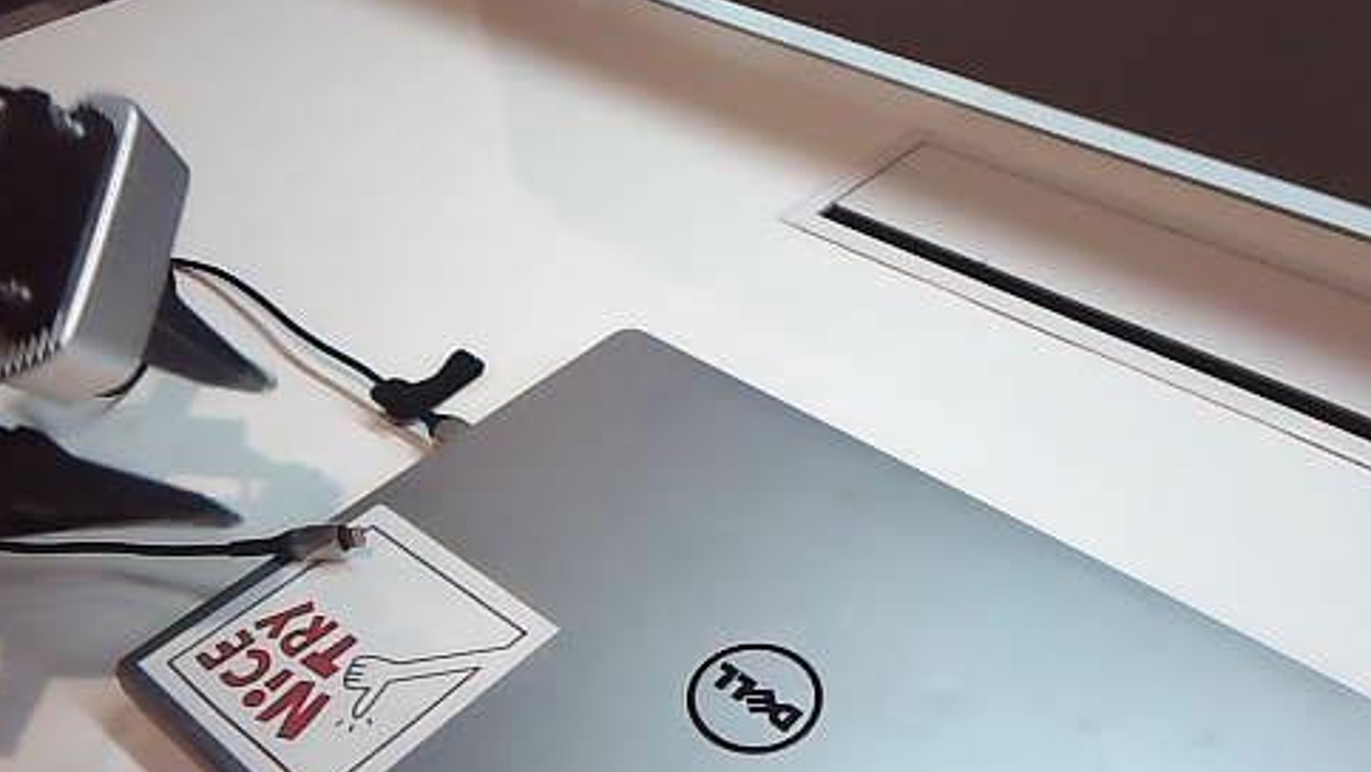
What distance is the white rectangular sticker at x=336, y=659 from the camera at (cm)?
39.6 centimeters

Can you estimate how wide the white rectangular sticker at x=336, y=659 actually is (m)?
0.091 meters

